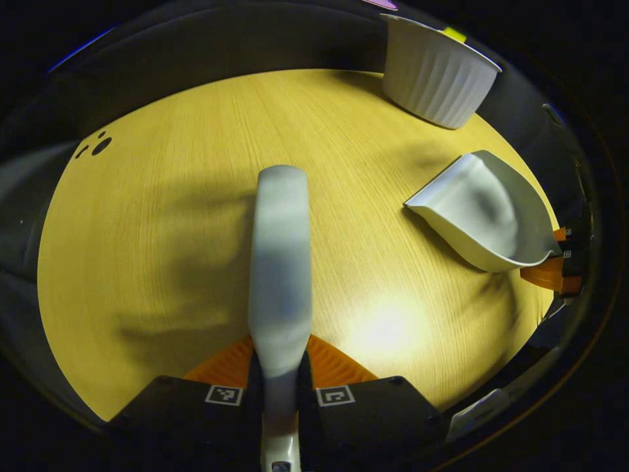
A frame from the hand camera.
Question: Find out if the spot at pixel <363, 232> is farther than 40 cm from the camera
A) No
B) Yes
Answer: A

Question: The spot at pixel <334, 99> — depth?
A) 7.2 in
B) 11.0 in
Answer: B

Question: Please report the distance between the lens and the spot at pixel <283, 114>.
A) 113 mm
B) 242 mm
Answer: B

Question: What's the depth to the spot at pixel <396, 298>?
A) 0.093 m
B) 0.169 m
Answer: B

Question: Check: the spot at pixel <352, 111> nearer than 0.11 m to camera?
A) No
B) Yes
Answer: A

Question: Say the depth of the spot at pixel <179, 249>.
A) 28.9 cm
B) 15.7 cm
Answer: B

